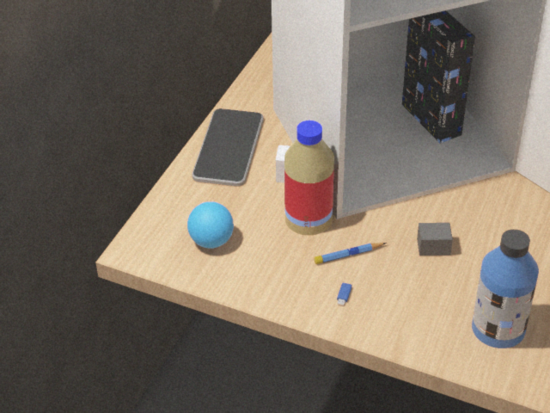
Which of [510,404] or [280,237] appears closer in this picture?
[510,404]

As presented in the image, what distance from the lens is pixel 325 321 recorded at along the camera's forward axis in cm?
129.0

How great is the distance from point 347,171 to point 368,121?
0.11 m

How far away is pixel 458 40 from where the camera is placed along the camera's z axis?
1392 millimetres

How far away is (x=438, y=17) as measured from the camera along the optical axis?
1427 mm

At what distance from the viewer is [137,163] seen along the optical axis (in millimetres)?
1925

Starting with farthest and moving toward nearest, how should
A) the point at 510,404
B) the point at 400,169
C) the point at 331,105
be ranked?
the point at 400,169
the point at 331,105
the point at 510,404

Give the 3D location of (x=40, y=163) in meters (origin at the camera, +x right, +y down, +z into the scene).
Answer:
(-0.340, -0.062, 1.625)

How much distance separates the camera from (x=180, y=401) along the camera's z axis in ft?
7.34

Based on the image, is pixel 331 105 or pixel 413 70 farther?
pixel 413 70

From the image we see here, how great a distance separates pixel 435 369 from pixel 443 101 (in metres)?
0.39

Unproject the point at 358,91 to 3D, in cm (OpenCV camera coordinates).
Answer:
(11.9, -16.2, 158.4)

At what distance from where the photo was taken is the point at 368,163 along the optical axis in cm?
147.3

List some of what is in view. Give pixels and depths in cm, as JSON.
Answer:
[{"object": "box", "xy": [437, 73], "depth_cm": 144.1}, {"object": "ball", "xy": [210, 224], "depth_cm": 133.7}]

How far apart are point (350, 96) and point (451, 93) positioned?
178 mm

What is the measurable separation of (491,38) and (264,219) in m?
0.37

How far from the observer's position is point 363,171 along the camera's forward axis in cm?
146.3

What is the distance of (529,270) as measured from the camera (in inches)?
46.87
